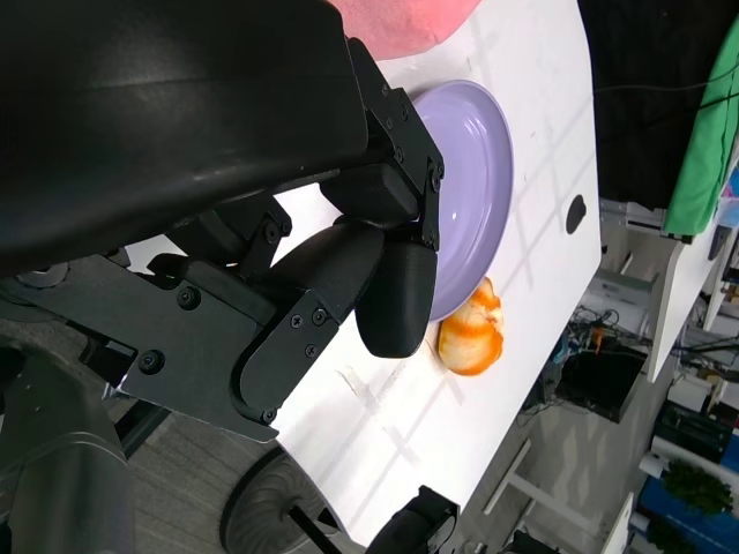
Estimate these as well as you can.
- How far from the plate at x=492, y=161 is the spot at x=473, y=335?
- 0.174 m
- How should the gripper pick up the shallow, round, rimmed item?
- Grip it gently by the rim and keep it level while lifting.
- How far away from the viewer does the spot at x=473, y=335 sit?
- 0.466 m
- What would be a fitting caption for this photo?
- Robot gripper over a cluttered white tabletop
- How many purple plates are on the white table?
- Just one
